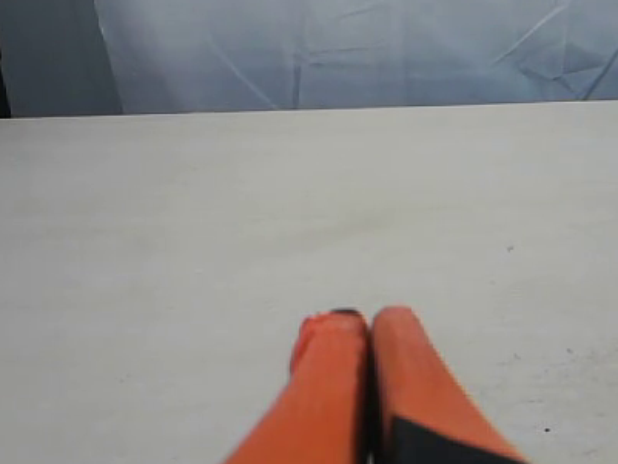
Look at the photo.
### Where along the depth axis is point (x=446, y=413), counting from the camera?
3.4 in or so.

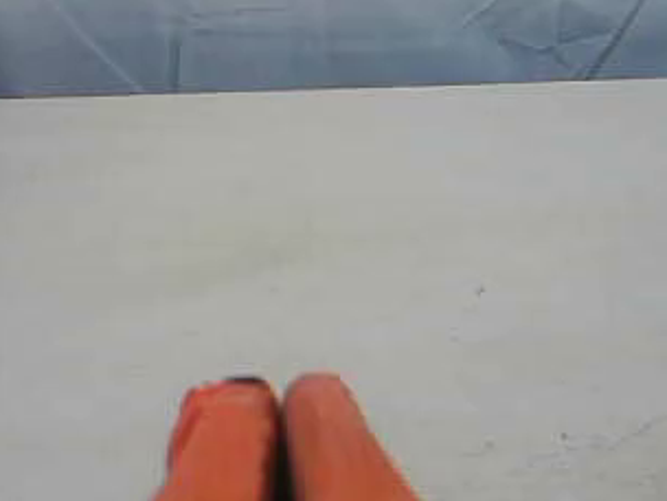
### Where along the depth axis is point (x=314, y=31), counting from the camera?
28.7 in or so.

